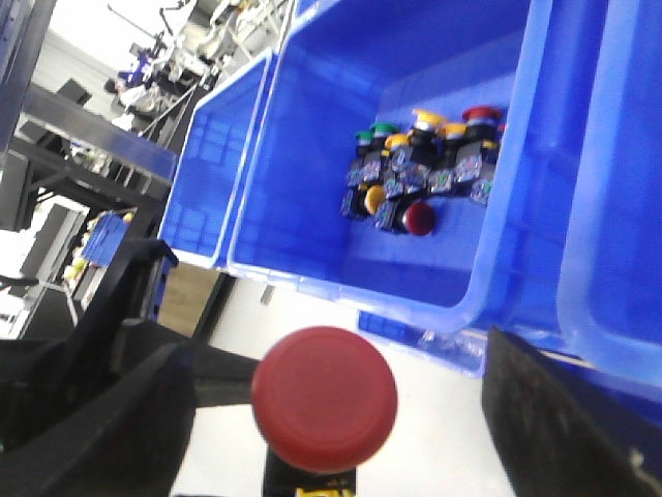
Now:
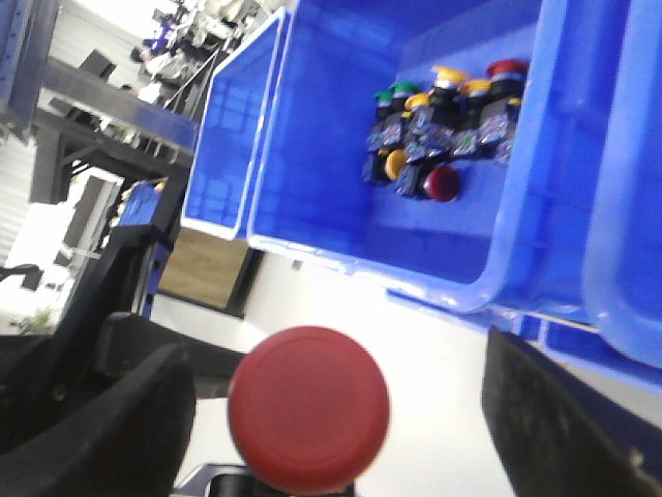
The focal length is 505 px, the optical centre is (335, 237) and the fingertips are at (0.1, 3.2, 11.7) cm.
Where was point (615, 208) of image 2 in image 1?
[588, 234]
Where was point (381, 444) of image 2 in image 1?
[389, 432]
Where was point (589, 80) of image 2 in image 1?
[561, 125]
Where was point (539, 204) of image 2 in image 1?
[515, 234]
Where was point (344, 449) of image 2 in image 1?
[359, 433]
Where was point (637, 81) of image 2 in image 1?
[604, 127]
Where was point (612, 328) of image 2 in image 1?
[584, 343]
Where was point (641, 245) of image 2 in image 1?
[609, 271]
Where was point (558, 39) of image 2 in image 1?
[534, 87]
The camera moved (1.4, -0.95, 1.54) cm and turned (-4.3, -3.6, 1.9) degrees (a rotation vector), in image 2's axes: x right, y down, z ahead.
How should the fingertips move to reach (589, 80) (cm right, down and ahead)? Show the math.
In image 1: (561, 125)
Lens distortion: small
Without the rotation = (561, 125) rotated by (4.3, 3.6, -1.9) degrees = (601, 72)
Shift in x = 601 - 589 = 12 px
Pixels from centre = 601 - 335 = 266 px
Depth = (focal length × move right - pixels from centre × move ahead) / shift = (505 × 1.4 - 266 × 1.54) / 12 = (707 - 409.64) / 12 = 297.36 / 12 = 24.8 cm
Right of the camera ≈ 12.3 cm
Down from the camera ≈ -7.6 cm
Offset = (right, down, depth) - fingertips = (12.3, -7.6, 24.8) - (0.1, 3.2, 11.7) = (12.2, -10.8, 13.1) cm
Between the fingers? no
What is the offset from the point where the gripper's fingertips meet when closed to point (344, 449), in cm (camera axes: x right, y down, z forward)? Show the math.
In image 1: (359, 433)
Lens distortion: small
Without the rotation = (359, 433) rotated by (4.3, 3.6, -1.9) degrees = (396, 390)
Shift in y = 390 - 449 = -59 px
Pixels from centre = 390 - 237 = 153 px
Depth = (focal length × move down - pixels from centre × move ahead) / shift = (505 × (-0.95) - 153 × 1.54) / (-59) = (-479.75 - 235.62) / (-59) = -715.37 / (-59) = 12.1 cm
Right of the camera = (x - centre x) × depth / focal length = (344 - 335) × 12.1 / 505 = 0.2 cm
Down from the camera = (y - centre y) × depth / focal length = (449 - 237) × 12.1 / 505 = 5.1 cm
Offset = (right, down, depth) - fingertips = (0.2, 5.1, 12.1) - (0.1, 3.2, 11.7) = (0.1, 1.9, 0.4) cm
Between the fingers? no
